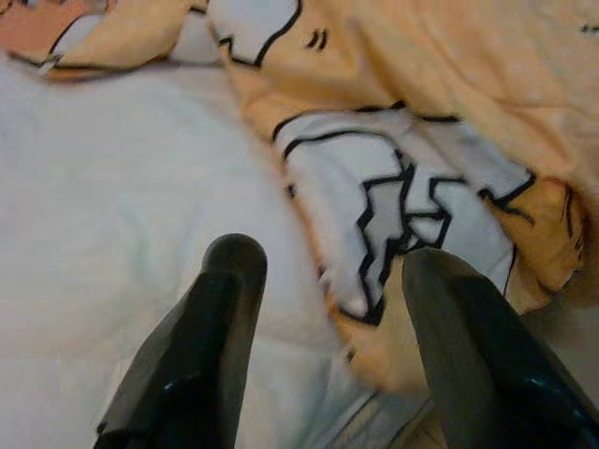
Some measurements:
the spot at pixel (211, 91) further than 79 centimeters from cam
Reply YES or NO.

NO

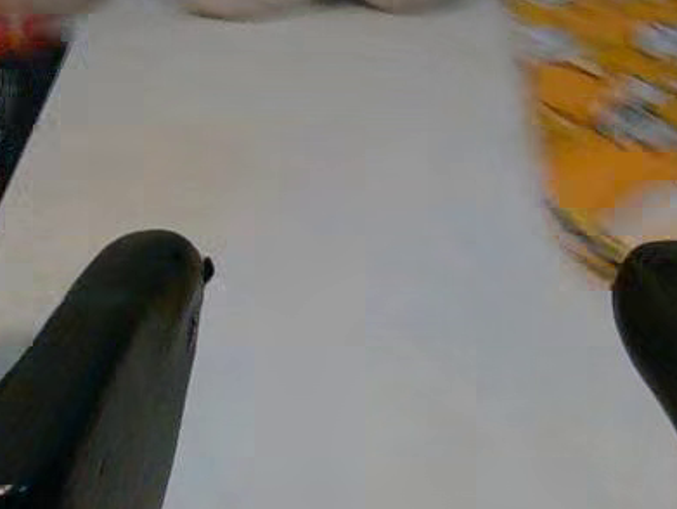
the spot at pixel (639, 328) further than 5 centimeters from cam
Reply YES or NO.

YES

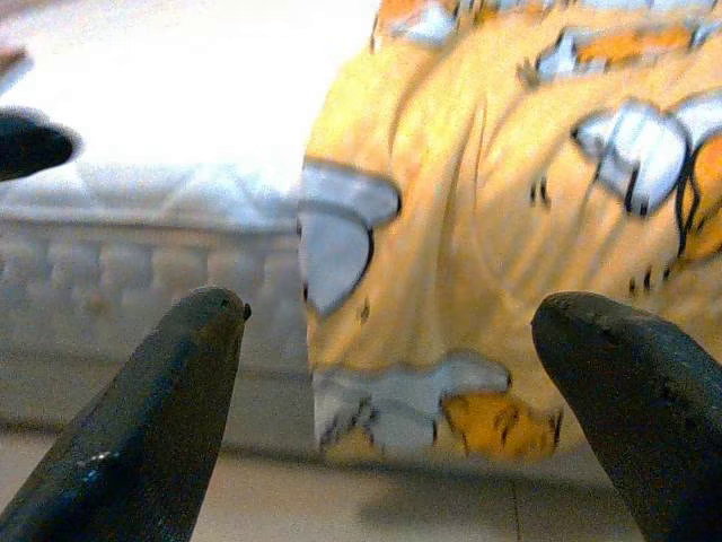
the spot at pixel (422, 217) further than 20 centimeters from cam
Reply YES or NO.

YES

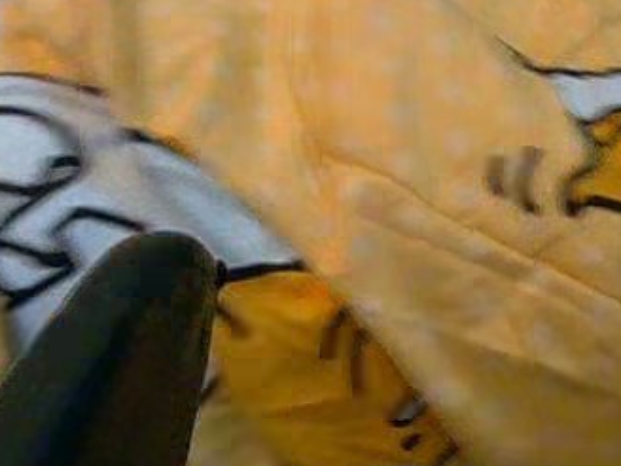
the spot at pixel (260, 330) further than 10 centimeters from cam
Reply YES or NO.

YES

